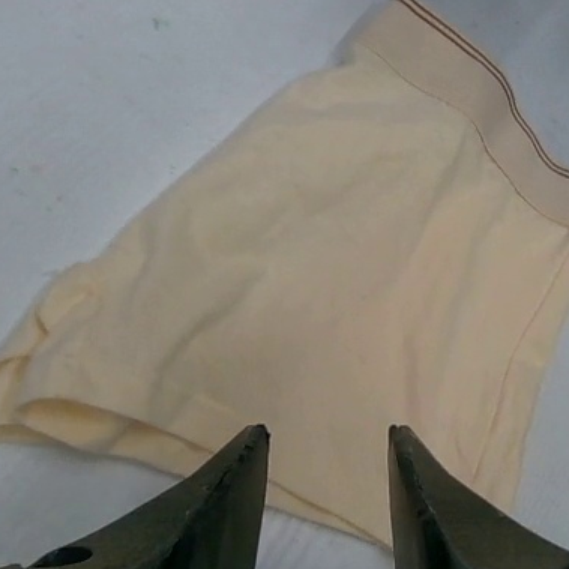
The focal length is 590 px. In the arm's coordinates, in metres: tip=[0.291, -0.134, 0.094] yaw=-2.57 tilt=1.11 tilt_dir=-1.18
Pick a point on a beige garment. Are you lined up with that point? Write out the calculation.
Beige garment: pixel (374, 260)
Spot straight below the gripper: (259, 451)
Gap right in the image ≈ 0.048 m
Gap up in the image ≈ 0.084 m
Image right, in the arm's axes = (cos(yaw), sin(yaw)) = (cos(-2.57), sin(-2.57)) = (-0.841, -0.541)
Image up, in the arm's axes = (-sin(yaw), cos(yaw)) = (0.541, -0.841)
Move = gap right × image right + gap up × image up = 0.048 × (-0.841, -0.541) + 0.084 × (0.541, -0.841) = (0.005, -0.097) m
New position = tip + move = (0.291, -0.134) + (0.005, -0.097) = (0.296, -0.231) m
Distance to move = √(0.005² + (-0.097)²) = 0.097 m
Lined up (within 0.02 m)? 0.097 ≥ 0.02, so no
